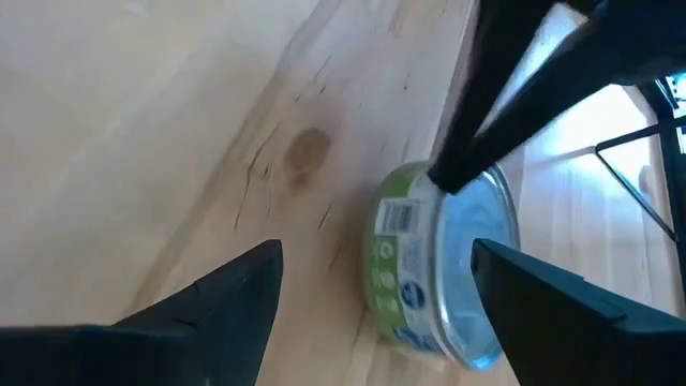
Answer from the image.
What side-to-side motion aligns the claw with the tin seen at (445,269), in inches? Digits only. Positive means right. 0.9
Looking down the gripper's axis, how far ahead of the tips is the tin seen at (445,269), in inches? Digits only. 0.3
